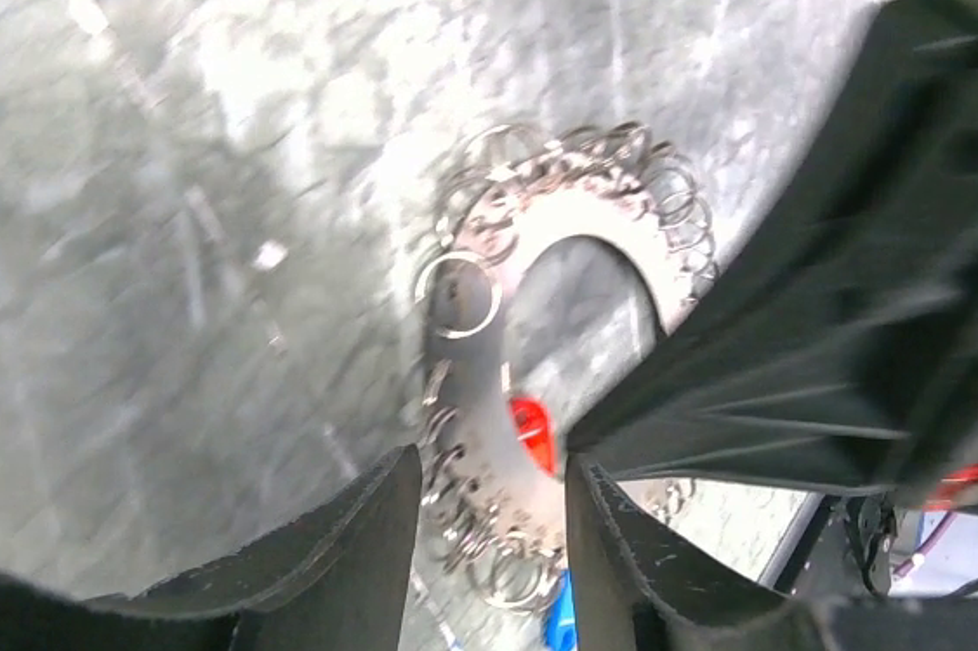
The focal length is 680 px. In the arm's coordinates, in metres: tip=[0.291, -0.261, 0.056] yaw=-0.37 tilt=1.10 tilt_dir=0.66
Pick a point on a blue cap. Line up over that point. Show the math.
Blue cap: at (560, 636)
Going straight down, the gripper lands at: (377, 448)
Offset right in the image ≈ 0.075 m
Offset up in the image ≈ -0.070 m
Image right, in the arm's axes = (cos(yaw), sin(yaw)) = (cos(-0.37), sin(-0.37)) = (0.932, -0.362)
Image up, in the arm's axes = (-sin(yaw), cos(yaw)) = (0.362, 0.932)
Move = offset right * image right + offset up * image up = 0.075 * (0.932, -0.362) + (-0.070) * (0.362, 0.932) = (0.045, -0.092) m
Target = tip + move = (0.291, -0.261) + (0.045, -0.092) = (0.336, -0.353) m
Length of the move = sqrt(0.045^2 + (-0.092)^2) = 0.102 m
Lined up before the move (within 0.02 m)? 0.102 >= 0.02, so no
